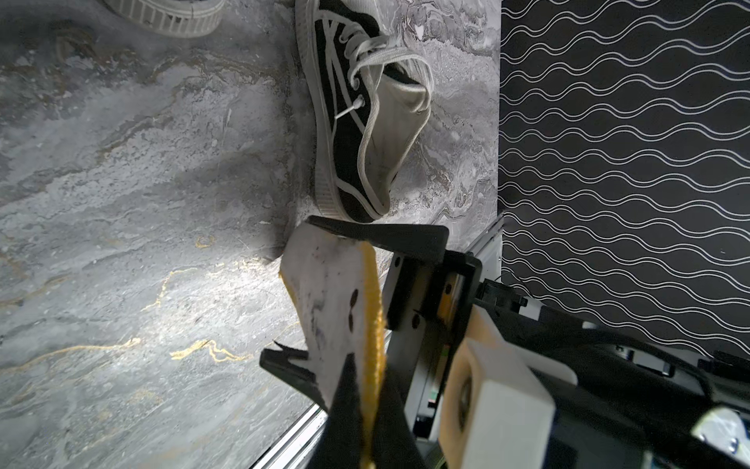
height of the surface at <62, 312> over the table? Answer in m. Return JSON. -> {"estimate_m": 0.000}
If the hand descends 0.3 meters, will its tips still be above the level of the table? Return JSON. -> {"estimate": false}
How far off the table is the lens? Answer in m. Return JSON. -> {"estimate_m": 0.252}
